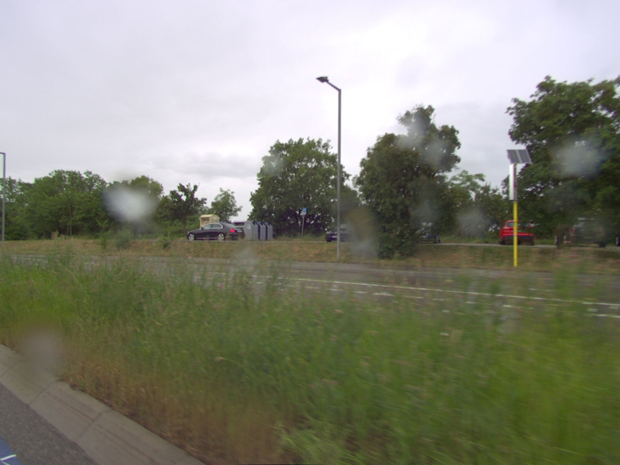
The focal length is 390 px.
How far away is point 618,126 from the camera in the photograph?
12516 millimetres

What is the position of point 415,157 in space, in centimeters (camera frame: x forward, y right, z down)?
(1650, 440, -307)

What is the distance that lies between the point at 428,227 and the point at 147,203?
2914cm

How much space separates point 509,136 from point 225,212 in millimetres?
28872

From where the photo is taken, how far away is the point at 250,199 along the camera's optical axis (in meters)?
43.1

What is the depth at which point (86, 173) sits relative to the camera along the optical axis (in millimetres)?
71086

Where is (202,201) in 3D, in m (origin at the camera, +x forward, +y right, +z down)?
(34.68, -9.84, -2.76)

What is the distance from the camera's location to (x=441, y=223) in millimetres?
17501

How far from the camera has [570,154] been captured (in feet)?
46.6

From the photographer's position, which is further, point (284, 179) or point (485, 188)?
point (284, 179)

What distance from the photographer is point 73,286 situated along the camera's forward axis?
278 inches

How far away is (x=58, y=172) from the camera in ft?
224

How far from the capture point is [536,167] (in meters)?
14.4

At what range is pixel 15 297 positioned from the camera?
21.8 feet

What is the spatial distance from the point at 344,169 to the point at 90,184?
182 feet

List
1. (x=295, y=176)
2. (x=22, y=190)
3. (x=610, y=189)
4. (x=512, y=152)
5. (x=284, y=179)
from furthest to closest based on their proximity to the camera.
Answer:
(x=22, y=190) > (x=295, y=176) > (x=284, y=179) > (x=512, y=152) > (x=610, y=189)

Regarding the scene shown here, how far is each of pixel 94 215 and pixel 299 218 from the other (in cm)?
2173

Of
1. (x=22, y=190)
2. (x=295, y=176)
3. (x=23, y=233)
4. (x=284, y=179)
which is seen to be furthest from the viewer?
(x=22, y=190)

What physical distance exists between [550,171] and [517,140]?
3.41 metres

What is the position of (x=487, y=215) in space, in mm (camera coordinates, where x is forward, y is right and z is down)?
(30506, 13474, -1292)

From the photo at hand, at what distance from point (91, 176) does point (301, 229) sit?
49.4 metres

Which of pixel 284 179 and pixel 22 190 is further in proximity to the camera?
pixel 22 190

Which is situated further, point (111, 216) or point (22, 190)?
point (22, 190)
